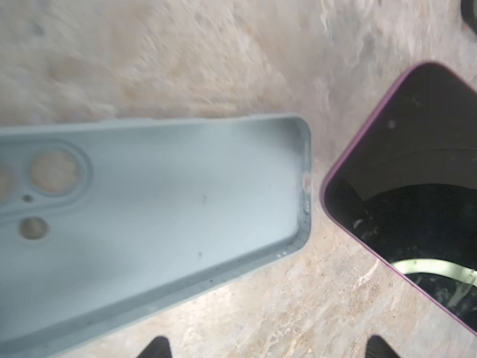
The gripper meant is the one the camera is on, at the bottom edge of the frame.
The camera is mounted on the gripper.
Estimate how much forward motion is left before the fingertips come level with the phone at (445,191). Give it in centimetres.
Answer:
Roughly 3.9 cm ahead of the tips.
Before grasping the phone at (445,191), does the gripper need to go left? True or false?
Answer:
false
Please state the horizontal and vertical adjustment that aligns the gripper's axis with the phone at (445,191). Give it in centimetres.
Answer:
Move 7.2 cm right and 3.6 cm up.
